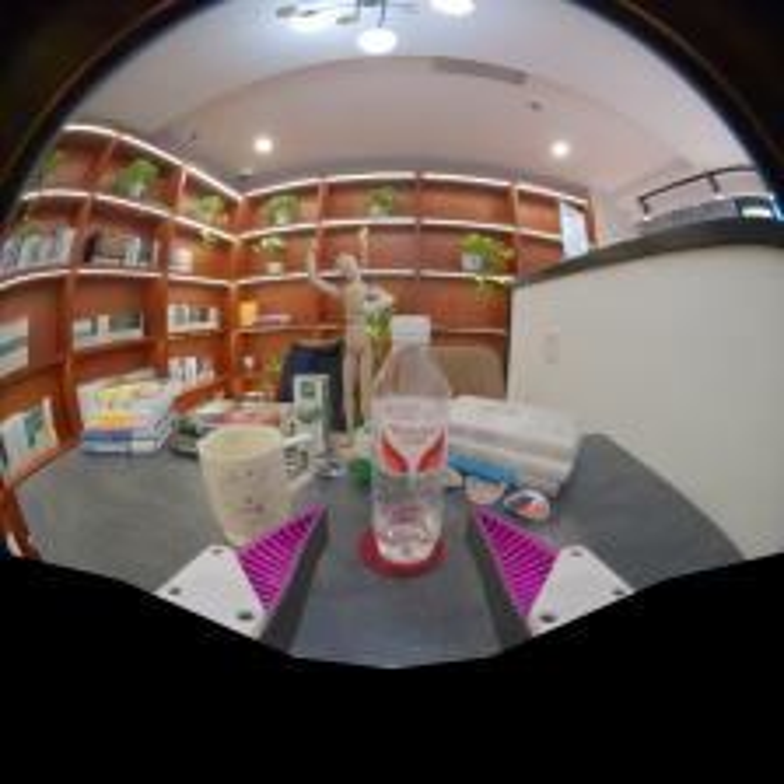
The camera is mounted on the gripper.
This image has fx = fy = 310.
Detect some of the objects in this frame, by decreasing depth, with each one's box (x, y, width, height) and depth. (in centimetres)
- green potted plant: [259, 354, 25, 48], 258.1 cm
- wooden bookshelf: [0, 122, 595, 434], 226.1 cm
- green potted plant: [252, 234, 35, 39], 223.3 cm
- green potted plant: [259, 196, 42, 28], 208.6 cm
- green potted plant: [462, 234, 52, 64], 206.0 cm
- green potted plant: [368, 186, 34, 31], 205.9 cm
- green potted plant: [192, 196, 36, 28], 177.8 cm
- chair: [430, 346, 78, 53], 107.5 cm
- green white box: [294, 374, 38, 81], 49.2 cm
- wooden mannequin figure: [308, 238, 88, 220], 44.4 cm
- white book: [448, 396, 130, 66], 39.8 cm
- white book: [448, 434, 126, 49], 37.3 cm
- round sticker badge: [504, 490, 46, 32], 34.2 cm
- red round coaster: [357, 528, 87, 50], 28.4 cm
- cream mug: [200, 424, 115, 122], 23.1 cm
- clear plastic bottle: [371, 315, 81, 249], 21.3 cm

